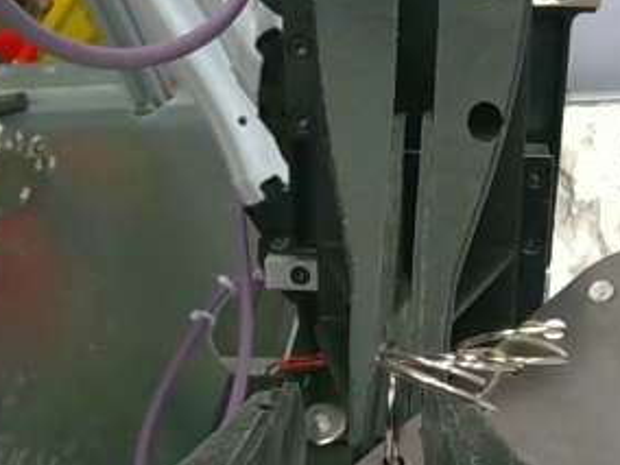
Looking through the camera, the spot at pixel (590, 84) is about 75.1 cm away.
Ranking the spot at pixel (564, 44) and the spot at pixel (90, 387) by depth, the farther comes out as the spot at pixel (90, 387).
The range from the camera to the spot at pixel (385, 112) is 19.1 cm.
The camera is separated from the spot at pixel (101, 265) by 71.1 cm.
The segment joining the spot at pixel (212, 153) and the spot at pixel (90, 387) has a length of 24.5 cm.
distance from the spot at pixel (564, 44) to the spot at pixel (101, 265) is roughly 55.2 cm
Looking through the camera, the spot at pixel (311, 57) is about 21.2 cm away.
